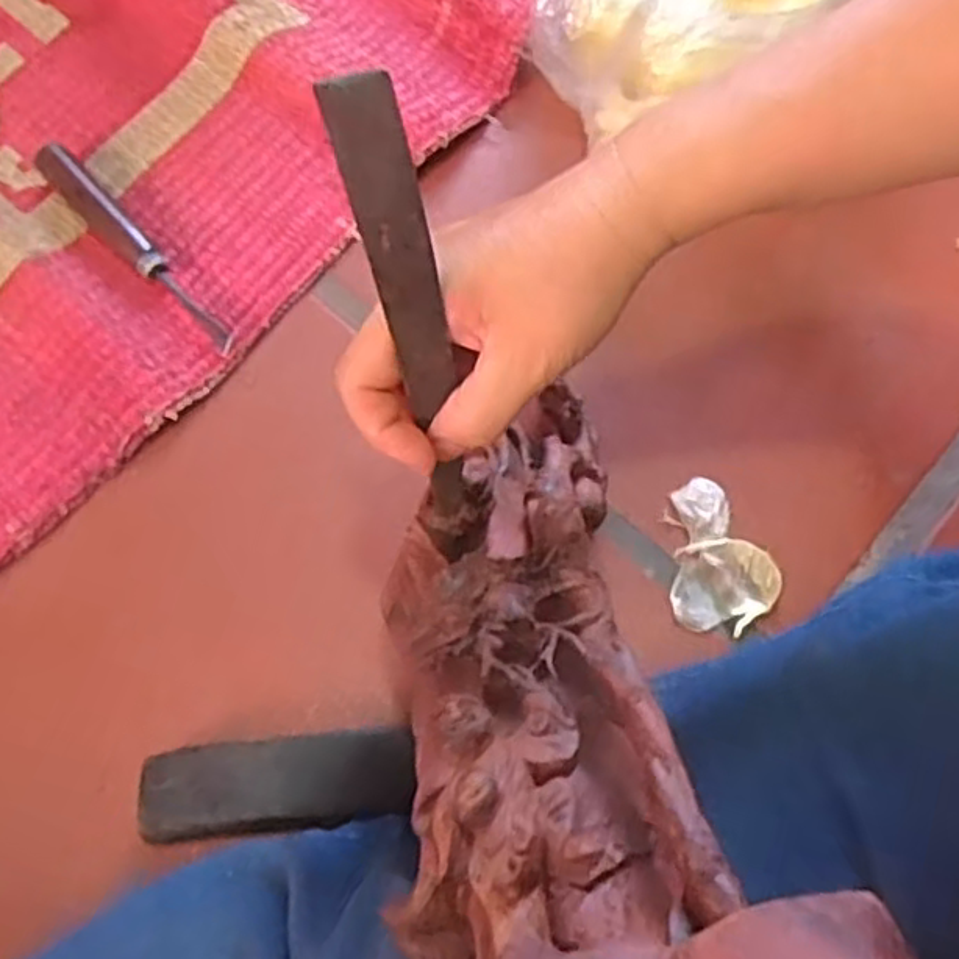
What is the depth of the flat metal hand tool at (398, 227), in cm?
29.1
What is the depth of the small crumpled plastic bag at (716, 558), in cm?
50.1
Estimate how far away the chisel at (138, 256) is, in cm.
54.6
